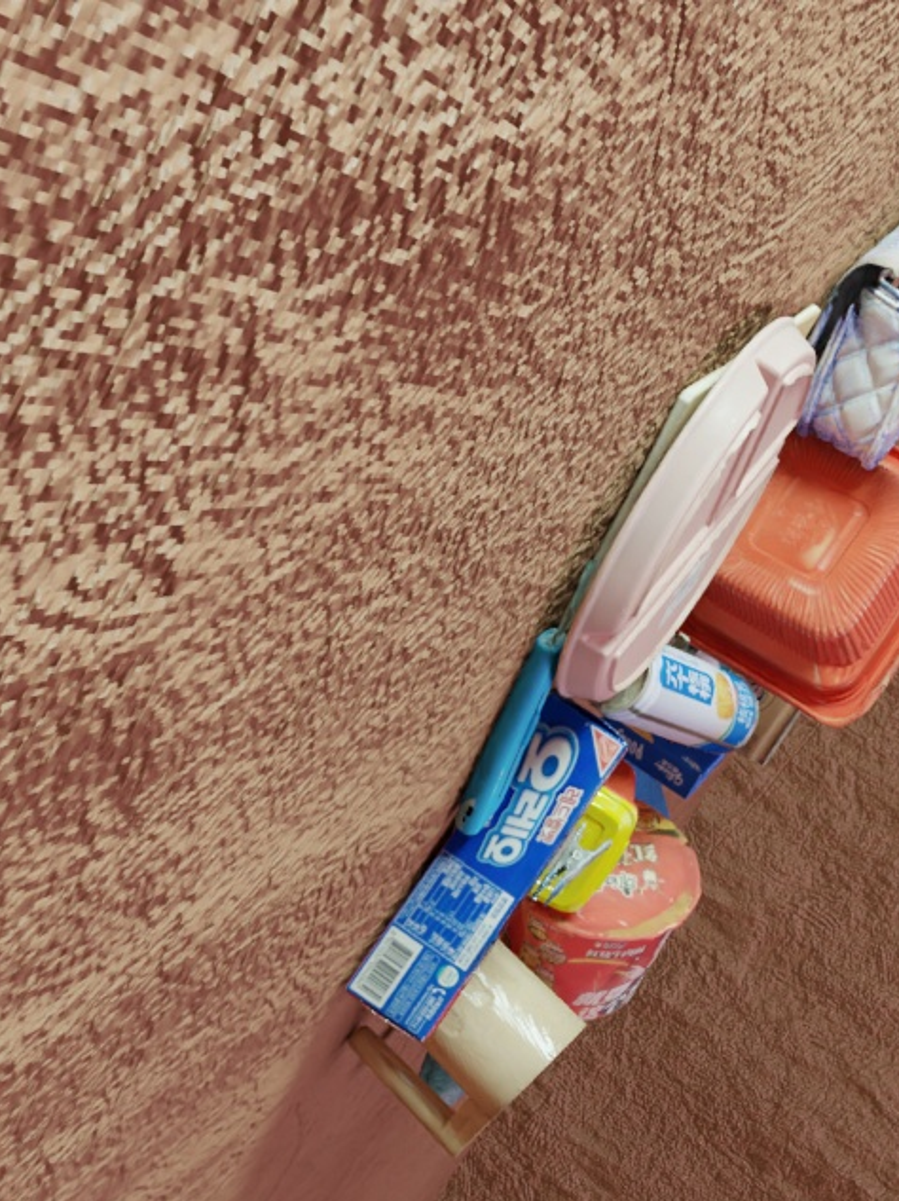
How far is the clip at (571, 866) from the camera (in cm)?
100.2
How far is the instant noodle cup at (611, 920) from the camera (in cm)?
118.3
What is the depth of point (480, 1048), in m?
1.05
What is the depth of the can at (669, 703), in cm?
106.5
